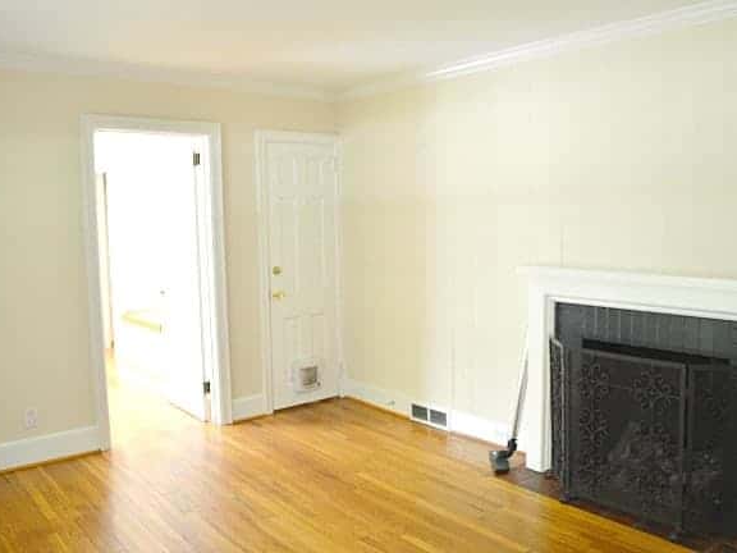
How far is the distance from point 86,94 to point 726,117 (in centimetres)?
364

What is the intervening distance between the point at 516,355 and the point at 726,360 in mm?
1283

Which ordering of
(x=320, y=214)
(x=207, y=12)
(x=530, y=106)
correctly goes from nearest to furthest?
1. (x=207, y=12)
2. (x=530, y=106)
3. (x=320, y=214)

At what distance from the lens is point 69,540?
3194 mm

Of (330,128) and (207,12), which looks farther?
(330,128)

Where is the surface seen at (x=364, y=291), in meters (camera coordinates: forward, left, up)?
(5.32, 0.04, -0.12)

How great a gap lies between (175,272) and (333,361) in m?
1.46

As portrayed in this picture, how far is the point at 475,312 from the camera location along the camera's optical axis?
4.43m

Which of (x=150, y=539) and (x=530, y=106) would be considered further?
(x=530, y=106)

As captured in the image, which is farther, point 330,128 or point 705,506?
point 330,128

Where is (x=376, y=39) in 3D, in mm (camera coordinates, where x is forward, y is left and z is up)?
(3671, -46, 1312)

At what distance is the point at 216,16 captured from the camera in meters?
3.15

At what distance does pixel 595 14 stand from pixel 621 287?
4.51 feet

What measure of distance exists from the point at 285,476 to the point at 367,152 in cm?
250

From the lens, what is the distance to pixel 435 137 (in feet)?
15.1

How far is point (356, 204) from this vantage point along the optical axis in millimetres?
5308

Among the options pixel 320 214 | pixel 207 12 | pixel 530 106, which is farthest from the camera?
pixel 320 214

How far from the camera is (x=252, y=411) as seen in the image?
5.05 meters

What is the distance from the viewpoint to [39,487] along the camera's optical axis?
3822mm

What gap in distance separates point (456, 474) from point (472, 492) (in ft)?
0.83

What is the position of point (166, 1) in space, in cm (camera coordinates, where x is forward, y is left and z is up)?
(291, 89, 121)

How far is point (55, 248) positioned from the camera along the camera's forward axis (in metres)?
4.12

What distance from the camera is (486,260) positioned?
4.32m
